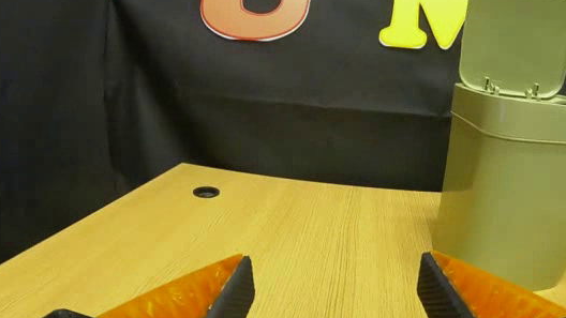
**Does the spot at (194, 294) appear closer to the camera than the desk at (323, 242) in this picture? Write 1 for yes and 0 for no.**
1

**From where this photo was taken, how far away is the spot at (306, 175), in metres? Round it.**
0.77m

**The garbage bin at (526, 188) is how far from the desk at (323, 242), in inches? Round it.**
11in

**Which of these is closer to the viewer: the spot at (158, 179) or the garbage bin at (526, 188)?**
The garbage bin at (526, 188)

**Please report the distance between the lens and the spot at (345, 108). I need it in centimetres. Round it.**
72cm

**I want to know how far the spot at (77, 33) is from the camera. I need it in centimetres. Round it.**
63cm

